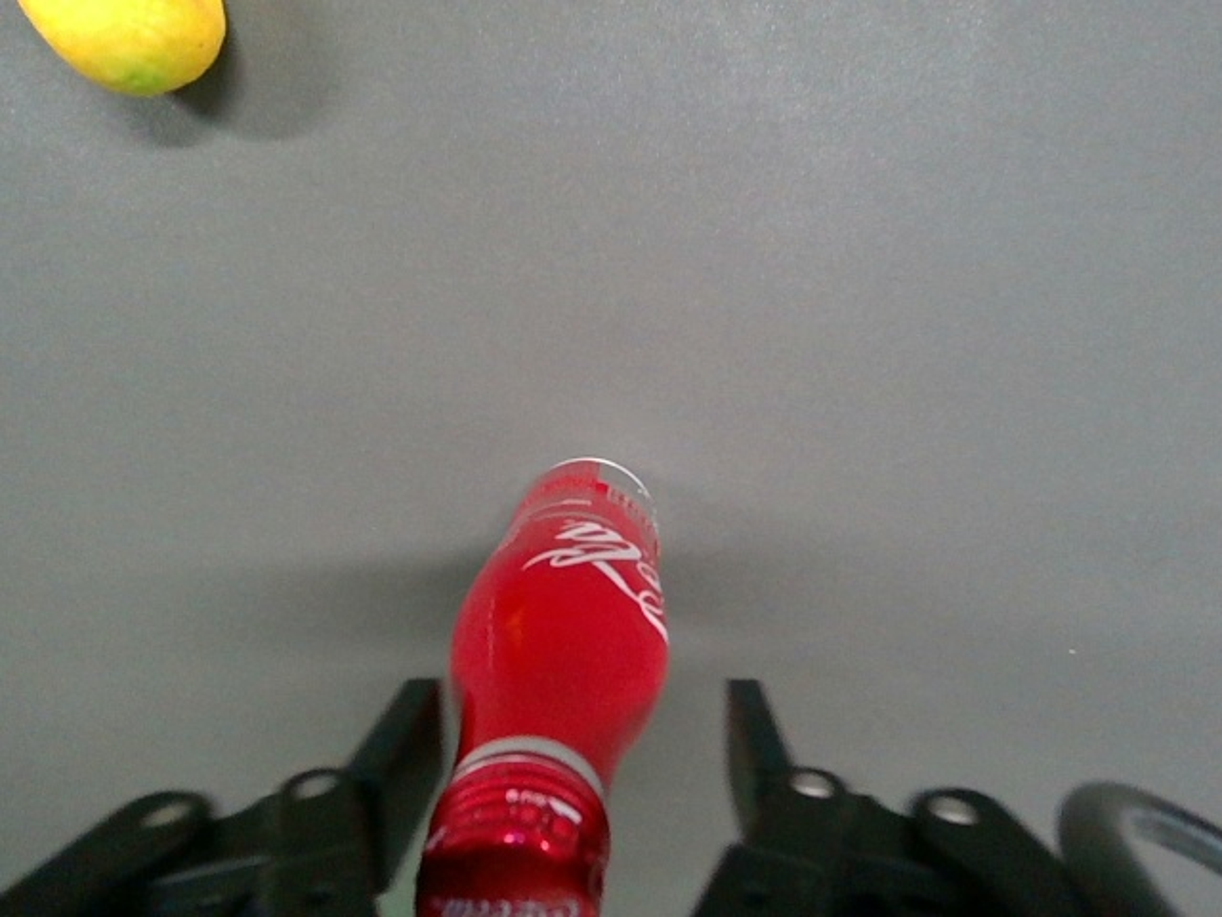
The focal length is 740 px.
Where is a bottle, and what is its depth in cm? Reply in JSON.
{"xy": [558, 658], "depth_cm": 13.4}
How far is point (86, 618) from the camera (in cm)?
28.5
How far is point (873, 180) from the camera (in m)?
0.257
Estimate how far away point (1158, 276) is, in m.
0.264
